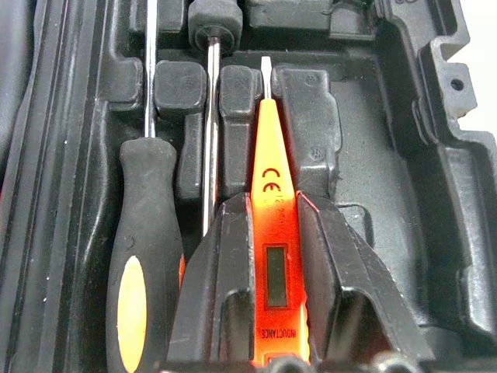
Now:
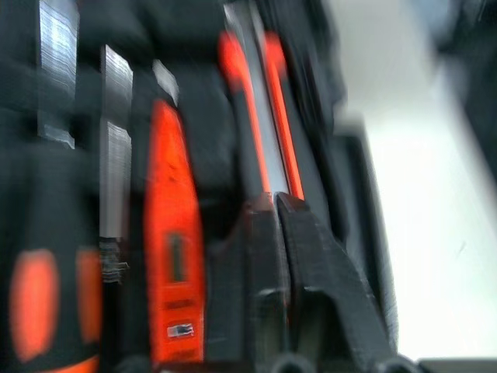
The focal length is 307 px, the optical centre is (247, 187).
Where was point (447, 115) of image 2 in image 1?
out of view
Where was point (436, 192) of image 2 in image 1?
out of view
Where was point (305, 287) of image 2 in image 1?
on the gripper
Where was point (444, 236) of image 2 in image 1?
out of view
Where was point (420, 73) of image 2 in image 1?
out of view
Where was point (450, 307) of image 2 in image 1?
out of view
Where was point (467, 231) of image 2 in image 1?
out of view
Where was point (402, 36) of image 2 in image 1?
out of view
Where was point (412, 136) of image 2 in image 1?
out of view
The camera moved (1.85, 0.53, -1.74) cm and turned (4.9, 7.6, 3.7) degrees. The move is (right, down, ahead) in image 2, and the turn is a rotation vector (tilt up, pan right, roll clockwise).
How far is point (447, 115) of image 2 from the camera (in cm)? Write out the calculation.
Same point in image 1: out of view, so can't triangulate
Estimated depth ≈ 18.7 cm
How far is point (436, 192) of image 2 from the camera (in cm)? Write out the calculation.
Same point in image 1: out of view, so can't triangulate
Estimated depth ≈ 16.5 cm
